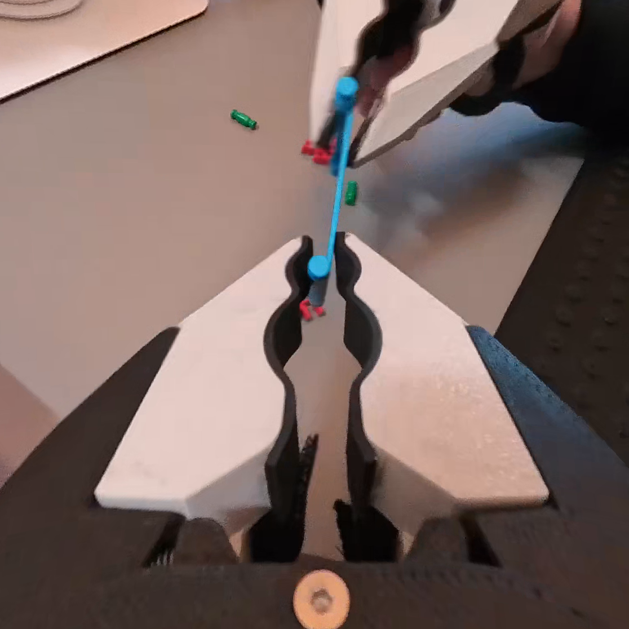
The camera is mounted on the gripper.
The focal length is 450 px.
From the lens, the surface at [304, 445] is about 21 cm away.
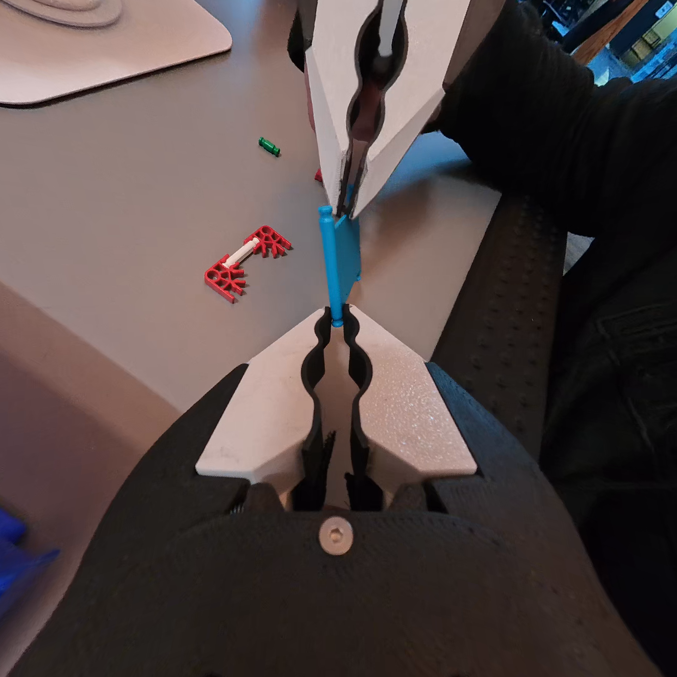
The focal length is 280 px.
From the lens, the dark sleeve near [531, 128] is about 28 cm away.
